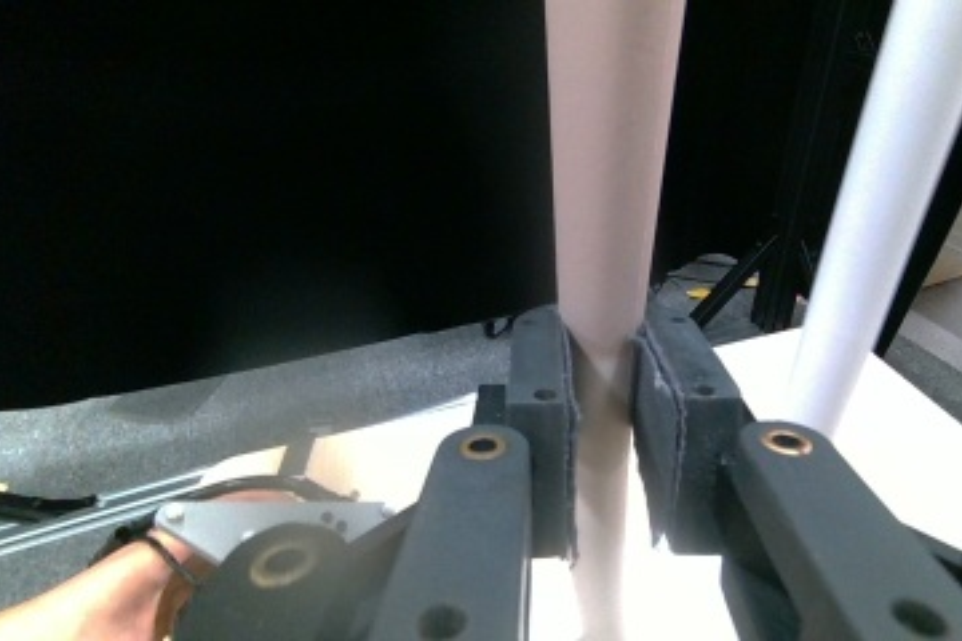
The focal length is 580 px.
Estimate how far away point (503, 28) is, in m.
0.948
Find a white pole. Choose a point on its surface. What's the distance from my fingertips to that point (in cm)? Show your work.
Where the fingertips would meet: pixel (592, 354), depth ≈ 11.2 cm
White pole: pixel (939, 36), depth ≈ 11.3 cm
Ahead = object depth − fingertip depth = 11.3 − 11.2 = 0.1 cm
Right of the fingertips ≈ 6.8 cm
Down from the fingertips ≈ -6.2 cm
Straight-line distance = √(ahead² + right² + down²) = √(0.1² + 6.8² + (-6.2)²) = 9.2 cm
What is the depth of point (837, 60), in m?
1.138
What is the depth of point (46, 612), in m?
0.235
